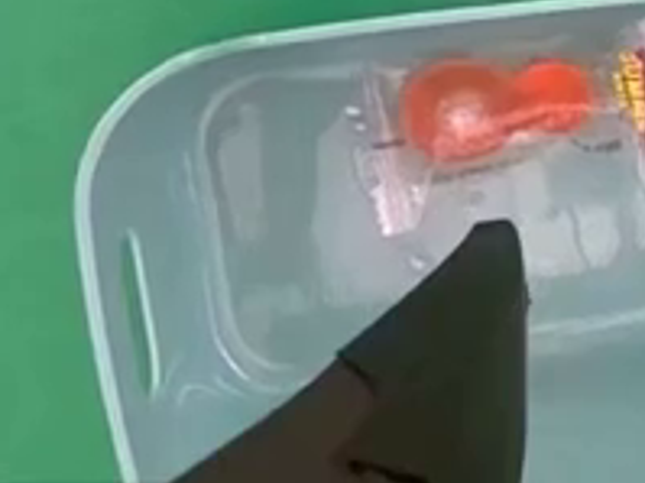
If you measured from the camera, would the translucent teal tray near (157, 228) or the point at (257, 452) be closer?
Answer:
The point at (257, 452).
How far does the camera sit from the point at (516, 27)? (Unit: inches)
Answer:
9 inches.
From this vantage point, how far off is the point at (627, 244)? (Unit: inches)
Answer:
10 inches.
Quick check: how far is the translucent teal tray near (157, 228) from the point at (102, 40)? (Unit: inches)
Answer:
2 inches.
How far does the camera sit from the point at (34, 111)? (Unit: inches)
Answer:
10 inches.
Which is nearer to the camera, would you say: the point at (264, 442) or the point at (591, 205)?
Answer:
The point at (264, 442).
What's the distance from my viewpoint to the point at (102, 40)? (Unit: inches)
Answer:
9 inches.
